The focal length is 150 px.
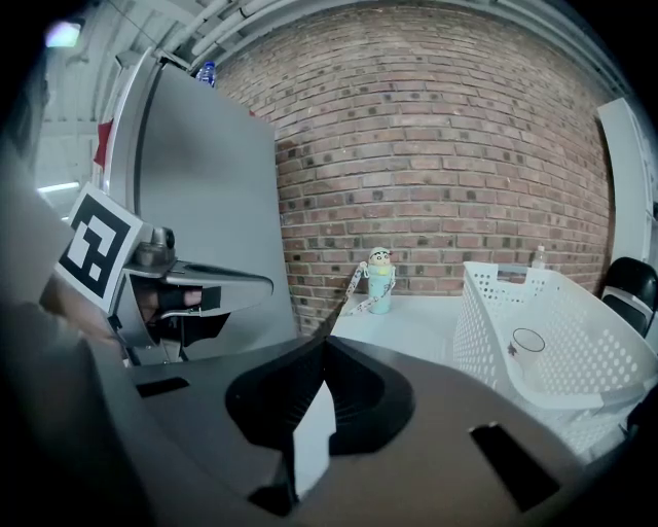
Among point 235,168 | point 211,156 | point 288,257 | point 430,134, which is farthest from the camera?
point 288,257

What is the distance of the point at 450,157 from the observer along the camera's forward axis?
0.420 m

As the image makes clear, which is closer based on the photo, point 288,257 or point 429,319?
point 429,319

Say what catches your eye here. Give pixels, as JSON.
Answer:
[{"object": "basket", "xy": [576, 310]}, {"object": "glass cup", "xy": [526, 345]}]

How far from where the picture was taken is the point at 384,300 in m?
0.480

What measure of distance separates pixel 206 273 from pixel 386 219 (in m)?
0.577

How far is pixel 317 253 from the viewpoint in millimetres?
686

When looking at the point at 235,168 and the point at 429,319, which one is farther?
the point at 429,319

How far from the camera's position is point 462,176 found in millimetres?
425

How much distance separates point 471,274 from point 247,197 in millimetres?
606

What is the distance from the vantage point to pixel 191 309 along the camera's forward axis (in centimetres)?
9.8

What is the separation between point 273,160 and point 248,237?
1.174 feet

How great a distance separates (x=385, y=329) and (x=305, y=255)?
45.5cm

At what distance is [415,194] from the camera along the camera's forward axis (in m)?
0.502

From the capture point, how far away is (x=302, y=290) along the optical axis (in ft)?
2.504

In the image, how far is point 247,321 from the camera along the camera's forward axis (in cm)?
44.5

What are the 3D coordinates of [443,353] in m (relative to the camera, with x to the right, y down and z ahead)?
(0.279, 0.222, 0.295)

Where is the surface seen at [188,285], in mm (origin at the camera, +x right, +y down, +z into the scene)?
(-108, 18, 95)
